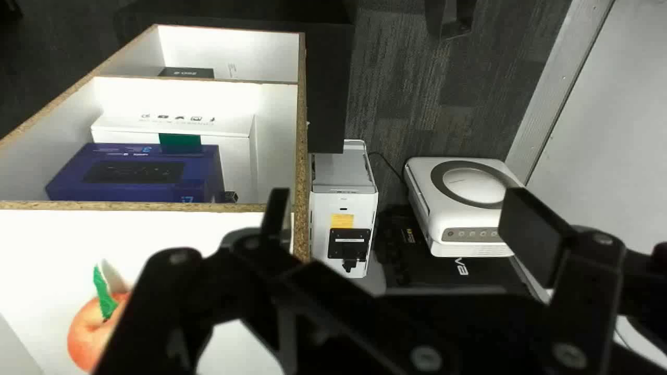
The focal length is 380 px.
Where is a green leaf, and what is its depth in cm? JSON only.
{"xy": [107, 303], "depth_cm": 31.9}
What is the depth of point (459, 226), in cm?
122.1
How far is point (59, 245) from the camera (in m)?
0.322
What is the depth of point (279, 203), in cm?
14.0
